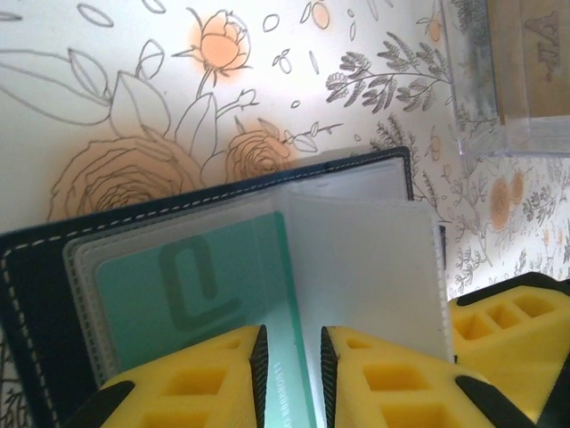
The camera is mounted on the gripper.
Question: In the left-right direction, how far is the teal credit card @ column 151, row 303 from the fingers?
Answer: Should be 3.5 centimeters to the left.

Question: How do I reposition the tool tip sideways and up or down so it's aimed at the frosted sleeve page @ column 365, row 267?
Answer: Adjust 1.7 centimeters to the right and 2.2 centimeters up.

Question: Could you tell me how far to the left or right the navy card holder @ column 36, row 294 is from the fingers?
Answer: 5.5 centimeters to the left or so.

